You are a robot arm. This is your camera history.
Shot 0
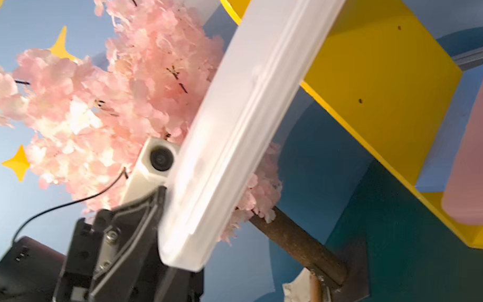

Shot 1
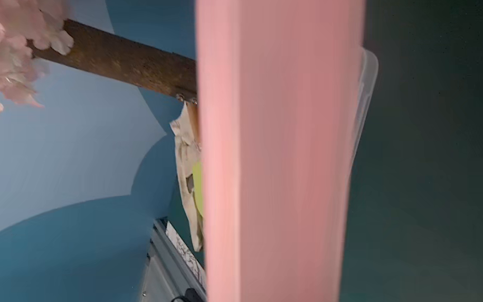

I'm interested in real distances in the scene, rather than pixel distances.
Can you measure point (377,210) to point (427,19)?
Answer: 5.6 in.
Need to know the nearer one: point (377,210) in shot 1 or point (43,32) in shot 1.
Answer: Point (377,210) in shot 1.
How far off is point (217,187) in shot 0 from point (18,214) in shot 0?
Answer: 27.1 in.
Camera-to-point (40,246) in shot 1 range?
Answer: 25.7 in.
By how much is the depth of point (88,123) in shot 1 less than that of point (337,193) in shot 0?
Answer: 9.7 in.
